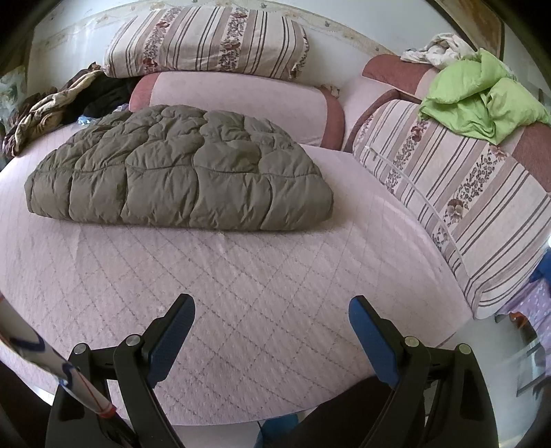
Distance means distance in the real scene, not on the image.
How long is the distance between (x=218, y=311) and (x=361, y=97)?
925 mm

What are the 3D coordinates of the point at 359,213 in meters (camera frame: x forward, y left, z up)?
(0.438, -0.191, 0.054)

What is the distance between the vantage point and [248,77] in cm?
58.6

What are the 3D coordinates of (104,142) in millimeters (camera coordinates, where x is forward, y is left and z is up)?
(227, 263, 149)

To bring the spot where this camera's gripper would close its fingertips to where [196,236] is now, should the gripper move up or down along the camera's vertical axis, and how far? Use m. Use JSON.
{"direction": "up", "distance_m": 0.038}

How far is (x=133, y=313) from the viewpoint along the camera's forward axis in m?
0.178

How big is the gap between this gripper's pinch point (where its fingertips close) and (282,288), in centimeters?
13.0

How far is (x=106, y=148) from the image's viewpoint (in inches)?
8.61

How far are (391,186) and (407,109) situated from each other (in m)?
0.290

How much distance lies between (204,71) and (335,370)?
866 mm

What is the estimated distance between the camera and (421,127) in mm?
459

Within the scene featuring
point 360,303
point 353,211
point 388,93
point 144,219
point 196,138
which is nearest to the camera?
point 360,303

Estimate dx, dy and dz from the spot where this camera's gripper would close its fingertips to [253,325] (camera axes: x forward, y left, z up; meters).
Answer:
(0.082, 0.021, -0.057)

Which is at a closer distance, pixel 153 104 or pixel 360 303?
pixel 360 303

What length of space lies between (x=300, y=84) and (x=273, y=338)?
84.7 cm

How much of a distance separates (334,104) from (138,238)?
0.816 m

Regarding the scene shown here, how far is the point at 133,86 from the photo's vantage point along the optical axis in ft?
1.684

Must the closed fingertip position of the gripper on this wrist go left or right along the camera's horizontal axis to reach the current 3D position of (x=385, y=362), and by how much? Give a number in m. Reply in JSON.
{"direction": "right", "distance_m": 0.045}

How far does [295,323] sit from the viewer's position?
22.5 cm

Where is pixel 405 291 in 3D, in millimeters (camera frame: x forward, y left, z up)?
(293, -220, -88)

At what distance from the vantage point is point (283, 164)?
0.312m

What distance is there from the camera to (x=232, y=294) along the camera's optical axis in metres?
0.233

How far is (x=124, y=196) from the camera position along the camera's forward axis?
21.8 cm

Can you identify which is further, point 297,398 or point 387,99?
point 387,99

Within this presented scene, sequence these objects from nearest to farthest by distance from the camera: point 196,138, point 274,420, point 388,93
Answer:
point 274,420
point 196,138
point 388,93

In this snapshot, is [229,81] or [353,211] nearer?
[353,211]

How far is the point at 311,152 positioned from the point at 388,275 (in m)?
0.486
